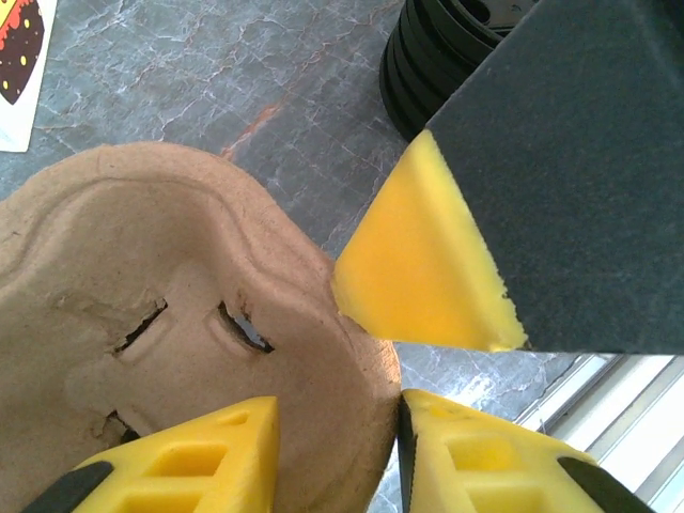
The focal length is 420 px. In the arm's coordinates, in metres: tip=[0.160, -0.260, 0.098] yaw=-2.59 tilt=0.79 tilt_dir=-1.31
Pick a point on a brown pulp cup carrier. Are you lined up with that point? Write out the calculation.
Brown pulp cup carrier: pixel (126, 235)
Spot straight below the gripper: (342, 413)
Offset right in the picture ≈ -0.050 m
Offset up in the picture ≈ 0.039 m
Picture right, in the arm's axes = (cos(yaw), sin(yaw)) = (cos(-2.59), sin(-2.59)) = (-0.852, -0.524)
Picture up, in the arm's axes = (-sin(yaw), cos(yaw)) = (0.524, -0.852)
Move = offset right * picture right + offset up * picture up = -0.050 * (-0.852, -0.524) + 0.039 * (0.524, -0.852) = (0.063, -0.007) m
Goal = tip + move = (0.160, -0.260) + (0.063, -0.007) = (0.223, -0.267) m
Length of the move = sqrt(0.063^2 + (-0.007)^2) = 0.063 m
Lined up (within 0.02 m)? 0.063 >= 0.02, so no
